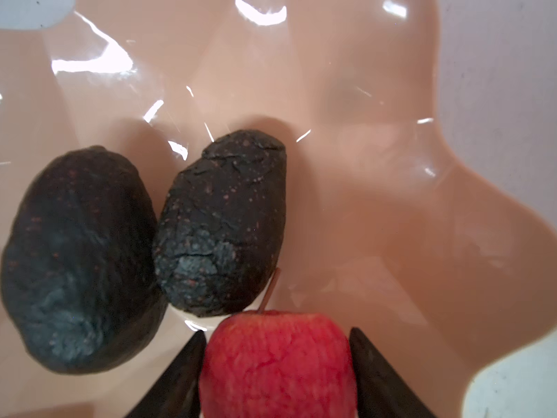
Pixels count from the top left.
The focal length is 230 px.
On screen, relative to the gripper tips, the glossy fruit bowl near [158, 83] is higher.
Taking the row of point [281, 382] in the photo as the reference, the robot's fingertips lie above it.
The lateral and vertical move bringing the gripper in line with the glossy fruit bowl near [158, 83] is 2 inches left and 3 inches up.
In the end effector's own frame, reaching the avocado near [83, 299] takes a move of 3 inches left, 1 inch up and 0 inches forward.
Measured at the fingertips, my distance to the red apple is 1 inch.
